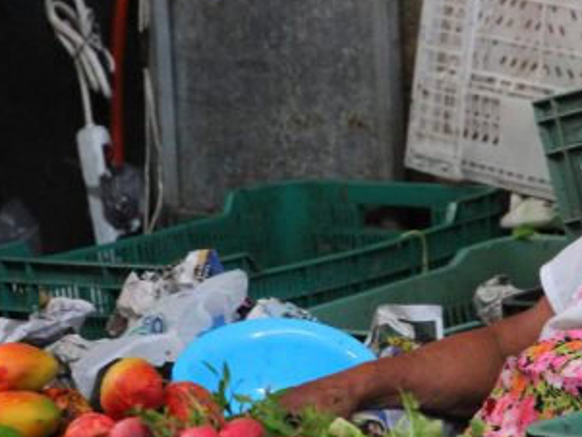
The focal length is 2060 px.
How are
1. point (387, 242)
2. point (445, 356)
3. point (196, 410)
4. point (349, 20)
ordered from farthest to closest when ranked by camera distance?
point (349, 20)
point (387, 242)
point (445, 356)
point (196, 410)

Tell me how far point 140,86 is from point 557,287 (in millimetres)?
2933

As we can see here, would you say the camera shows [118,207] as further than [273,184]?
Yes

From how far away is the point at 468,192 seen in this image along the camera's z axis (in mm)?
5162

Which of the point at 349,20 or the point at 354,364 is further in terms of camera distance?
the point at 349,20

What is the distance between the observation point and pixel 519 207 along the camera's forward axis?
5202 mm

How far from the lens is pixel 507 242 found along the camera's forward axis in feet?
15.9

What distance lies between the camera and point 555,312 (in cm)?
405

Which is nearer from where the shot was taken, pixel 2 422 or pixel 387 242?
pixel 2 422

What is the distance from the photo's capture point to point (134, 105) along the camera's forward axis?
22.2ft

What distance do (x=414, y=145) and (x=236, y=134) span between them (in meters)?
0.77

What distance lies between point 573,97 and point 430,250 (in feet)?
2.32

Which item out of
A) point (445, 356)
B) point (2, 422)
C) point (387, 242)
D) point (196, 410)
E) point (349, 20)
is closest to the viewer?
point (196, 410)

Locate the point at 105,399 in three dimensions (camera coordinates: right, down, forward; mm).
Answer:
(-295, 288, 3284)

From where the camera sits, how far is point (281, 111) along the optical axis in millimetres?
6152

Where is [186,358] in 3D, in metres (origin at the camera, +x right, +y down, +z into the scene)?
(-0.20, 0.27, 3.98)

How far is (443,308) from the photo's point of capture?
184 inches

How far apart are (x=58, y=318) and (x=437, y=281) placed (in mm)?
878

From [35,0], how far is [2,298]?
8.26 ft

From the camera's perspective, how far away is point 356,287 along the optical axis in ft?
15.5

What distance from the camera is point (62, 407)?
346 cm

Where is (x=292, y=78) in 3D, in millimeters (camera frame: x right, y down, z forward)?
(6, -413, 6095)

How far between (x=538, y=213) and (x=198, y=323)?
4.09ft
